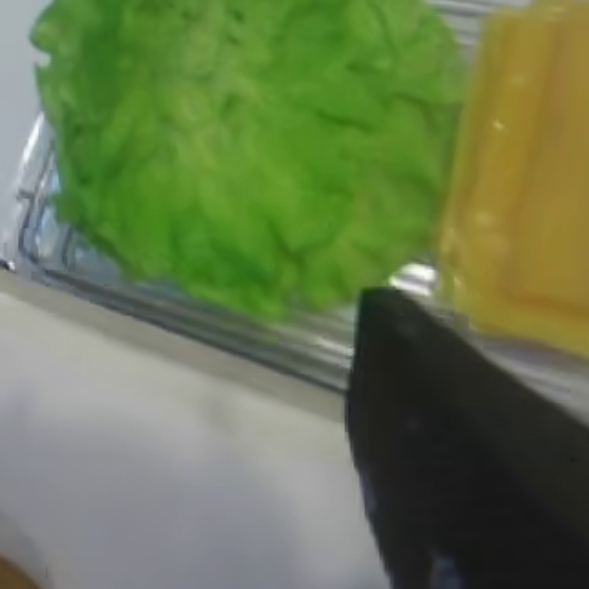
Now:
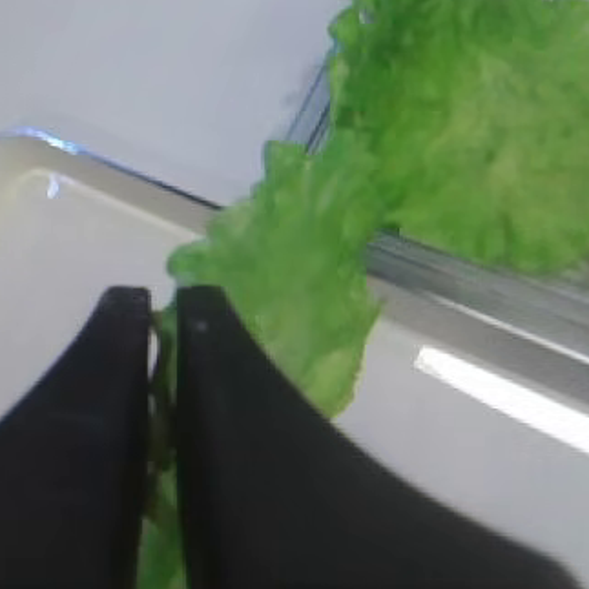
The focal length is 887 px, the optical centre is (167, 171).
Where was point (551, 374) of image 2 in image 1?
hidden
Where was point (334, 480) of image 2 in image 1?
on the gripper
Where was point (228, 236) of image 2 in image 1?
moved
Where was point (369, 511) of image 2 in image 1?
on the gripper
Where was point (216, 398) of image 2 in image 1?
on the gripper
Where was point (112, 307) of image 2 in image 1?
on the gripper
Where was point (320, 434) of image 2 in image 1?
on the gripper
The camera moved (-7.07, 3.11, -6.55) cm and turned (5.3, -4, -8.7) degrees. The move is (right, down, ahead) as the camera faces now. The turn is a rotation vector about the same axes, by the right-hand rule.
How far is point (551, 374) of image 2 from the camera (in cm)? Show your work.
In image 1: hidden, so can't triangulate
Estimated depth ≈ 30.5 cm
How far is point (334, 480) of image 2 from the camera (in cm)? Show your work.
In image 1: it moves with the camera, so can't triangulate
Estimated depth ≈ 7.0 cm
